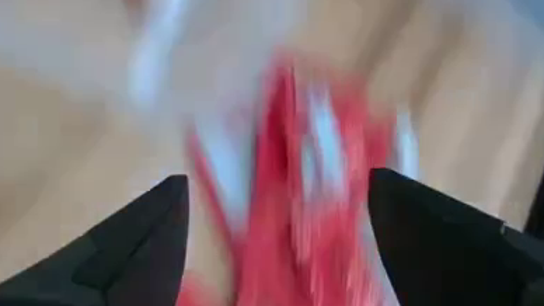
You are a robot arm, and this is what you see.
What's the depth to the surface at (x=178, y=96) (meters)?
0.227
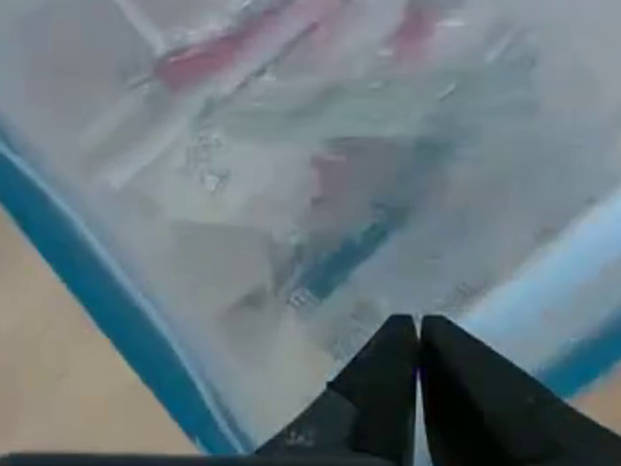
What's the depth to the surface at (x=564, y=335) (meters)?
0.210
